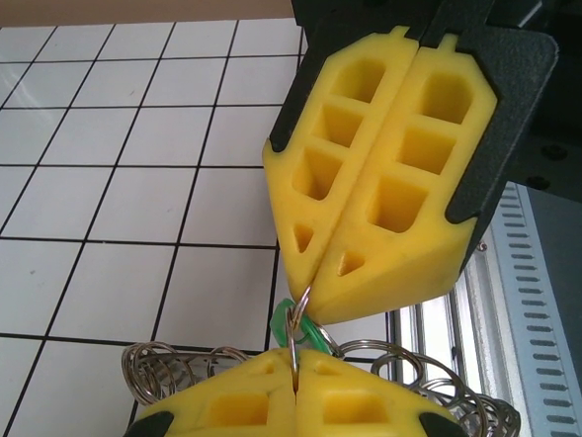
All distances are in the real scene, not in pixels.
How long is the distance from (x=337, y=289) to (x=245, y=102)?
444 mm

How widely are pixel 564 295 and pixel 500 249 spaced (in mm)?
60

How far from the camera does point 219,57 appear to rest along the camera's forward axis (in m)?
0.546

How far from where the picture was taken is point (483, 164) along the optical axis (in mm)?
75

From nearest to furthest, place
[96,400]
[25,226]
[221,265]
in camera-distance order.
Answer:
[96,400] → [221,265] → [25,226]

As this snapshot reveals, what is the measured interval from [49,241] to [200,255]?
16.3cm

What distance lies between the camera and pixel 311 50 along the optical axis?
96mm

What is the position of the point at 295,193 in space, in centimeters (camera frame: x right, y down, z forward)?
(0.1, -0.6, 8.9)

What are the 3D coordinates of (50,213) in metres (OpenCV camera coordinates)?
(-0.260, -0.006, 0.418)

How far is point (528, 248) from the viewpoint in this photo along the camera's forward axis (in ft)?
1.152

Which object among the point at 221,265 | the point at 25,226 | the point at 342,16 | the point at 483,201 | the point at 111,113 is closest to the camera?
the point at 483,201

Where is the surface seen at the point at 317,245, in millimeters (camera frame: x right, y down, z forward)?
(6, 6, 85)

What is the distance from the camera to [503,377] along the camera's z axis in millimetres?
294

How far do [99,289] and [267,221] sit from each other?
17.1cm

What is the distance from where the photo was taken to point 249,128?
0.465 meters

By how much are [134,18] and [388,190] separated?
0.726 metres

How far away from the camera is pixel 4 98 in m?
0.535

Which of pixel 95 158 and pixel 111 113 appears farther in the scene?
pixel 111 113

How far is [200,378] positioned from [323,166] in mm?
267

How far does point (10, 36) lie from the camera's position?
624mm

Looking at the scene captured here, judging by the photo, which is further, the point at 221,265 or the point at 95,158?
the point at 95,158

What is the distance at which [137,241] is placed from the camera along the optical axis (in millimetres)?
389

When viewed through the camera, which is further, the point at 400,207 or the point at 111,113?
the point at 111,113
